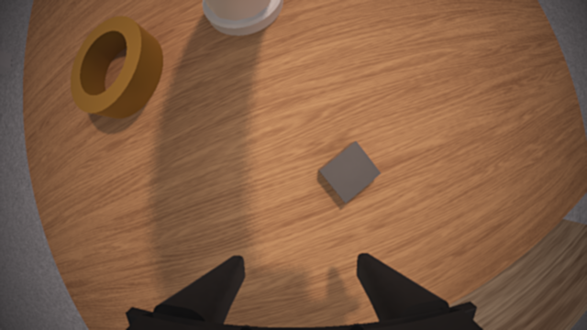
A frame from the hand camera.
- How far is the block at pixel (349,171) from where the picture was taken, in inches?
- 8.6 inches.
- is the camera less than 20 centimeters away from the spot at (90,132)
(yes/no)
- No.
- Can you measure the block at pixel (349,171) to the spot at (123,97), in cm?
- 23.4 centimeters.
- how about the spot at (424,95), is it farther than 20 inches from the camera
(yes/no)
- No.
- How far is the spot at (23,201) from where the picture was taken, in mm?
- 1015 millimeters.
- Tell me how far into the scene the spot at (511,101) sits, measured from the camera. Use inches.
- 9.3 inches.
